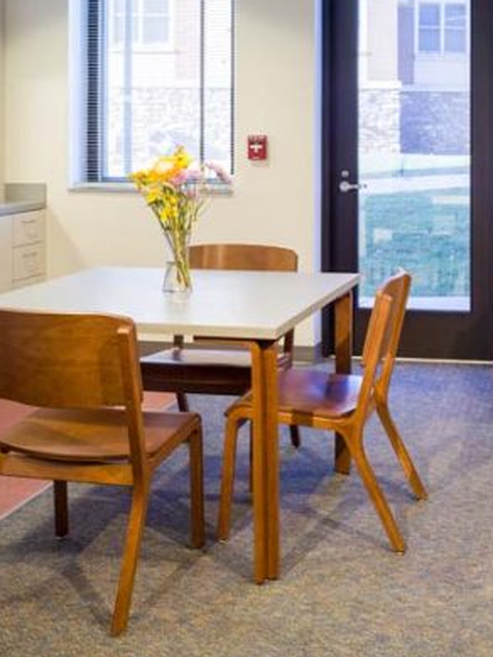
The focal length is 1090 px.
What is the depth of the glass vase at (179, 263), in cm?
328.3
